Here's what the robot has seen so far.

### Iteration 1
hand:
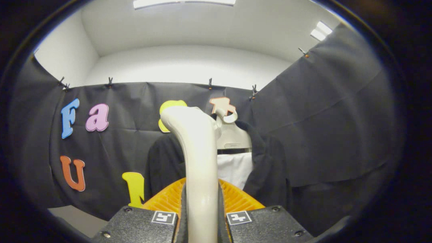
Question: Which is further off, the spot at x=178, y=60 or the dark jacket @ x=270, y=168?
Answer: spot at x=178, y=60

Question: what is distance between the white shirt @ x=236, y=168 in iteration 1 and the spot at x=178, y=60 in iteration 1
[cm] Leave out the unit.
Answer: 116.2

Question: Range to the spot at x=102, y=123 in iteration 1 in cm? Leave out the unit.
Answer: 57.9


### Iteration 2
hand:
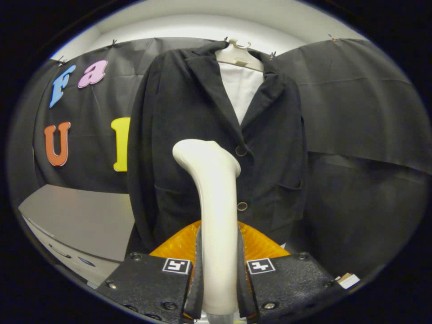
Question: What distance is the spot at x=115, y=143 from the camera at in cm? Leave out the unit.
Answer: 61.2

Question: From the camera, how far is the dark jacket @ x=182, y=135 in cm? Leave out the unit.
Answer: 23.8

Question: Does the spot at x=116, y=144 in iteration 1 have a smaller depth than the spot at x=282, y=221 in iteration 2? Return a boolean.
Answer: false


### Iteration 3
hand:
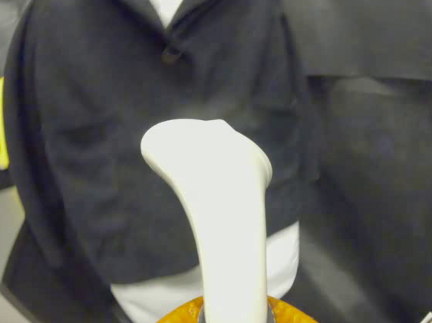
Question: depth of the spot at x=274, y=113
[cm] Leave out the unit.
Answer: 34.1

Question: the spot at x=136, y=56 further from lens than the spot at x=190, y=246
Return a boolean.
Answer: false

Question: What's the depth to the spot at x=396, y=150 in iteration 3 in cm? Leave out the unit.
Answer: 44.8


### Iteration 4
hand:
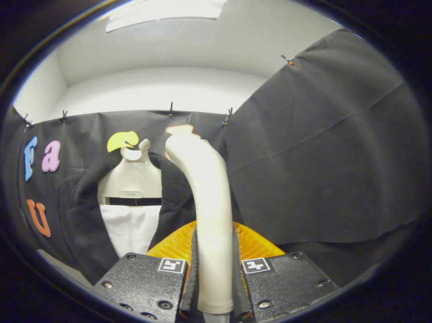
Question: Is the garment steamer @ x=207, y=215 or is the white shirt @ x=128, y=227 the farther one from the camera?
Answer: white shirt

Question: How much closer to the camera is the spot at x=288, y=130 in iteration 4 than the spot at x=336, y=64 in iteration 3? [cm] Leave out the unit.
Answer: 9.4


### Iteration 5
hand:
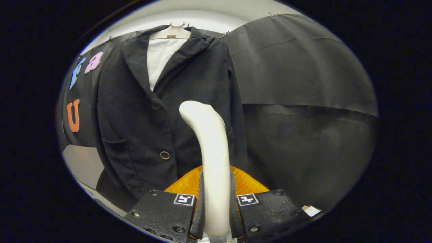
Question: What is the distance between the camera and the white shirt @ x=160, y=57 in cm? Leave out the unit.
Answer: 18.8

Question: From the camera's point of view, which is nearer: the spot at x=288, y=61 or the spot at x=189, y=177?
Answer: spot at x=189, y=177

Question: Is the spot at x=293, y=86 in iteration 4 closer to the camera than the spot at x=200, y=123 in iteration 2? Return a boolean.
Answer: false

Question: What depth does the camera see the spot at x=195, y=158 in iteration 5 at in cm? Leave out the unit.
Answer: 24.2

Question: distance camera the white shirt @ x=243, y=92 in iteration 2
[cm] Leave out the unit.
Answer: 27.6

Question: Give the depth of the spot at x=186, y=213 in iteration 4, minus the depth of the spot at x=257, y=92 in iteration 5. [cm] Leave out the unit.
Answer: -28.6

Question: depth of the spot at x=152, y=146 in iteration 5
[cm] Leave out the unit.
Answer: 19.8

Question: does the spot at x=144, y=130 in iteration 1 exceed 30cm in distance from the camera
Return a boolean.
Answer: true

